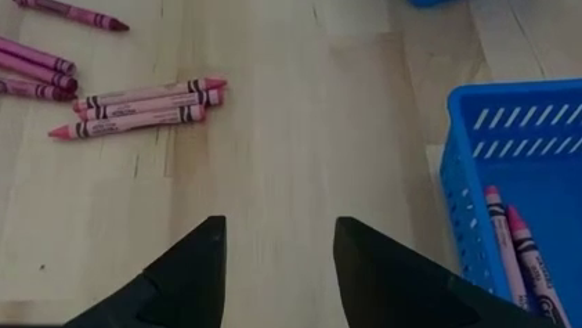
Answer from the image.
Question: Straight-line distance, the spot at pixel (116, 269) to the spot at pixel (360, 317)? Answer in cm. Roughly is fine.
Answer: 17

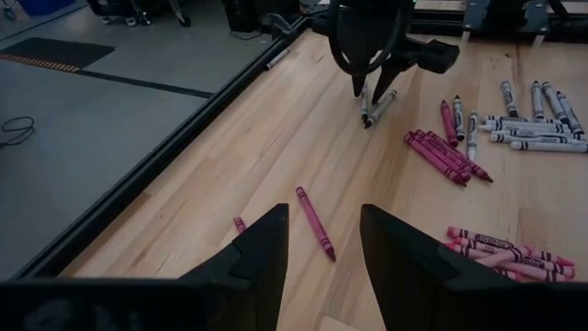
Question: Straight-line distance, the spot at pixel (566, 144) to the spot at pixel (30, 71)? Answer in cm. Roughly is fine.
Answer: 389

